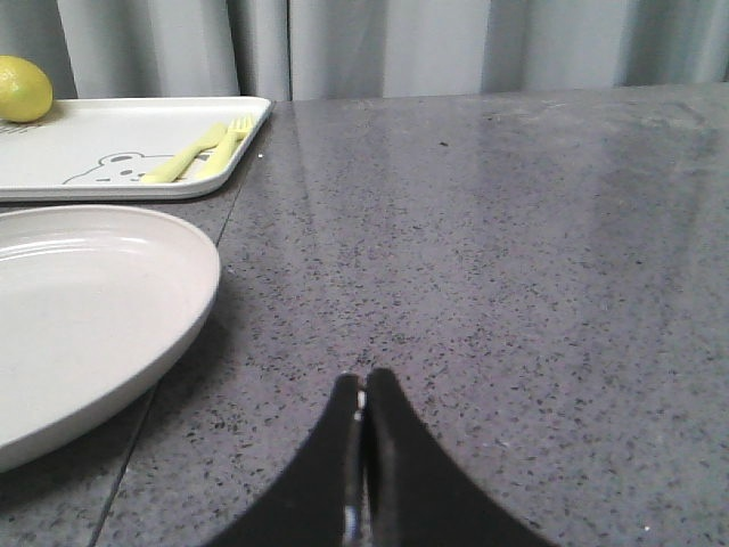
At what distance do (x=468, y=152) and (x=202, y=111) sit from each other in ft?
0.992

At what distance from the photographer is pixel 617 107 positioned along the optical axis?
59.4 cm

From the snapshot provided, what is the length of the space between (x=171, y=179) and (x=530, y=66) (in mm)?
476

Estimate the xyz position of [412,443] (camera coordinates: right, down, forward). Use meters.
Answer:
(0.008, 0.027, 0.084)

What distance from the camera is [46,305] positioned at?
28.6 cm

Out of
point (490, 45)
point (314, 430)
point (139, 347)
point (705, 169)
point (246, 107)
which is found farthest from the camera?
point (490, 45)

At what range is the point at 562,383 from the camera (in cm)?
22.4

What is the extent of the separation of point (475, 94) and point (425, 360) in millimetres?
509

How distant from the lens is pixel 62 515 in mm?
178

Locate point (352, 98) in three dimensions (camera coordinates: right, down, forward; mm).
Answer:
(-10, -191, 666)

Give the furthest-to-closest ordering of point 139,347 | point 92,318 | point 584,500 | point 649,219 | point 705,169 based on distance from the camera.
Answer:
point 705,169 → point 649,219 → point 92,318 → point 139,347 → point 584,500

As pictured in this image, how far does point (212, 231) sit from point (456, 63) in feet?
1.407

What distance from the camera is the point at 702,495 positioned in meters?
0.178

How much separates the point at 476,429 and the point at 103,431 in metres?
0.138

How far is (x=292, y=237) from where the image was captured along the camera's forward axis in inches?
13.65

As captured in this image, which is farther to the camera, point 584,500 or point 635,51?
point 635,51

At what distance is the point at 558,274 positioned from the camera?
298mm

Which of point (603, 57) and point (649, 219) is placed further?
point (603, 57)

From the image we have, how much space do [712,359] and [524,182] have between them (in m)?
0.207

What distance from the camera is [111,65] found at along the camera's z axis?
25.76 inches

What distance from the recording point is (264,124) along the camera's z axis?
575 millimetres

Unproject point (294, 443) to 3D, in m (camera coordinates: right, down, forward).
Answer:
(-0.024, 0.066, 0.201)

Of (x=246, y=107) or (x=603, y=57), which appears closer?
(x=246, y=107)
